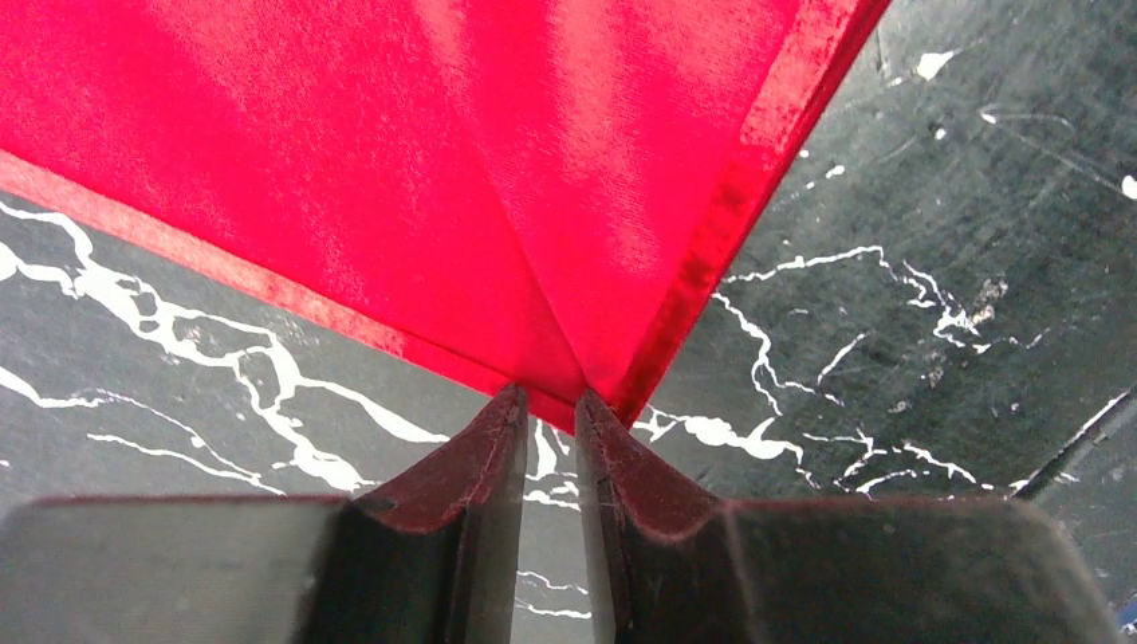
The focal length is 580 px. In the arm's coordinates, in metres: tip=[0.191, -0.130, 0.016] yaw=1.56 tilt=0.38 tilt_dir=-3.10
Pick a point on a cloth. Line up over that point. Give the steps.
Cloth: at (467, 173)
Spot straight below the gripper: (548, 395)
Offset right in the image ≈ -0.018 m
Offset up in the image ≈ 0.056 m
Image right, in the arm's axes = (cos(yaw), sin(yaw)) = (cos(1.56), sin(1.56)) = (0.011, 1.000)
Image up, in the arm's axes = (-sin(yaw), cos(yaw)) = (-1.000, 0.011)
Move = offset right × image right + offset up × image up = -0.018 × (0.011, 1.000) + 0.056 × (-1.000, 0.011) = (-0.056, -0.017) m
Target = tip + move = (0.191, -0.130) + (-0.056, -0.017) = (0.135, -0.147) m
Length of the move = √((-0.056)² + (-0.017)²) = 0.059 m
Lined up to begin with (within 0.02 m)? 0.059 ≥ 0.02, so no
